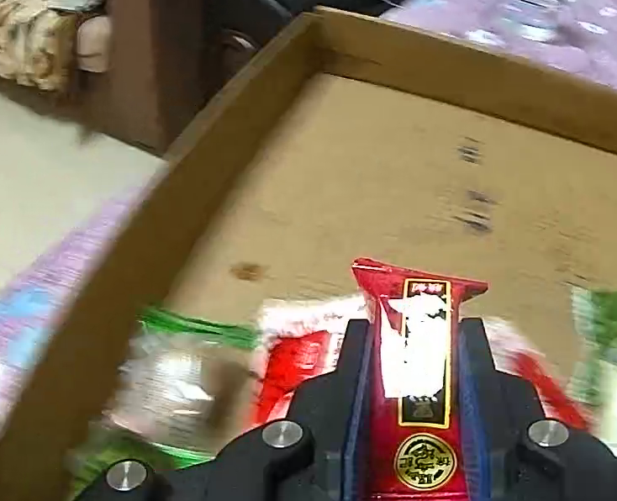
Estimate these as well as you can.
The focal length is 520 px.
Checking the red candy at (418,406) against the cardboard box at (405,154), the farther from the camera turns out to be the cardboard box.
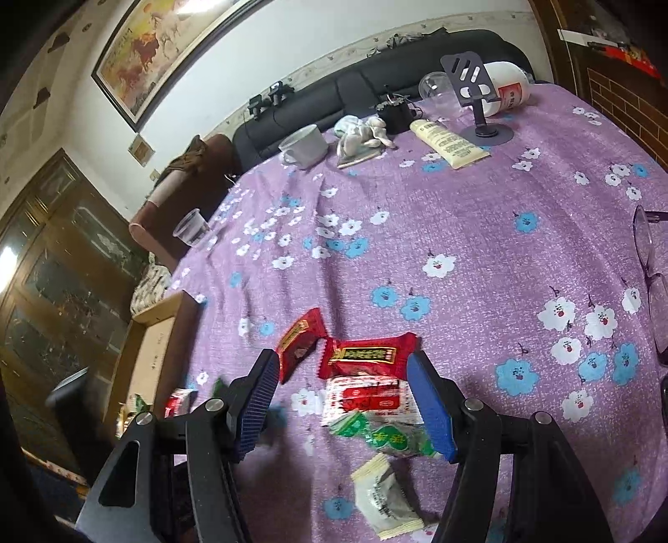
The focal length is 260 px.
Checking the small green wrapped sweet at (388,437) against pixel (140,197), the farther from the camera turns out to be pixel (140,197).
